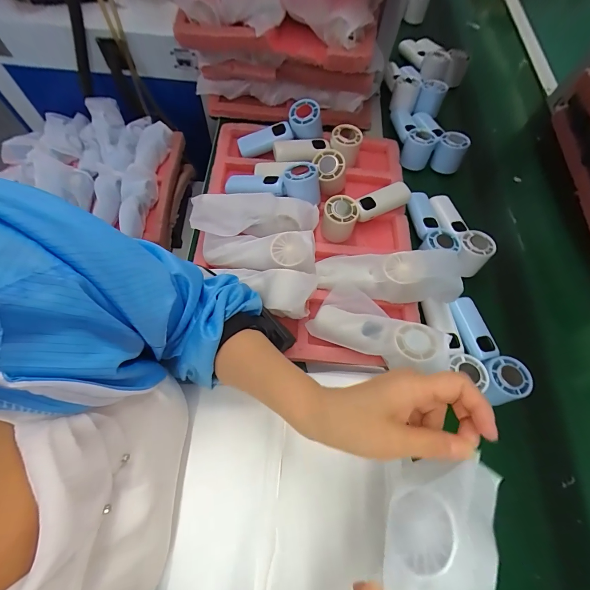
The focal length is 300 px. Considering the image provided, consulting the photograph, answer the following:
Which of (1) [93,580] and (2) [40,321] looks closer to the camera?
(2) [40,321]

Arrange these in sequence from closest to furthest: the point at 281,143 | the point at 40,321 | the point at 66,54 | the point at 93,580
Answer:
1. the point at 40,321
2. the point at 93,580
3. the point at 281,143
4. the point at 66,54

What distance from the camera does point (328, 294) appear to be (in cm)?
44.2

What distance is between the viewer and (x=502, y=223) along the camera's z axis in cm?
72.1

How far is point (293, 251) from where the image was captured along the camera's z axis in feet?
1.34

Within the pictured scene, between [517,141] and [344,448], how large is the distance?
30.72 inches

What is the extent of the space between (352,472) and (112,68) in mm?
934

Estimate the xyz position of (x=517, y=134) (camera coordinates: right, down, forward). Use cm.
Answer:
(49.3, -35.5, 66.4)

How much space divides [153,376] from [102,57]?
0.78 meters

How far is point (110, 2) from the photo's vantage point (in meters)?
0.61

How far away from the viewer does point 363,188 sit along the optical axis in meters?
0.56

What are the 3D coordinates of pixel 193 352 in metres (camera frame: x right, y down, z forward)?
(-0.101, 0.058, 0.300)

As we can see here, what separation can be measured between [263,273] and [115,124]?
64.2cm

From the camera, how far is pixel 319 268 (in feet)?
1.47

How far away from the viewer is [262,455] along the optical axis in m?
0.34

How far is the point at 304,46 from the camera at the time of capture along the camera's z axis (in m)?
0.50

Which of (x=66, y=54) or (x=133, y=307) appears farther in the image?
(x=66, y=54)

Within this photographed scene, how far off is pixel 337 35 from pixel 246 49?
0.15m

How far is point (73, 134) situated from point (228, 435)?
0.81 m

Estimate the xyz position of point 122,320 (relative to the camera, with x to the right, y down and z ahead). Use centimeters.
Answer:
(-12.9, 1.9, 22.4)

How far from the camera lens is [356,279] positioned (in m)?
0.43

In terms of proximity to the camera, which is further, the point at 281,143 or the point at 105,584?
the point at 281,143

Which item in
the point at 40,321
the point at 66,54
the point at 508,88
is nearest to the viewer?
the point at 40,321
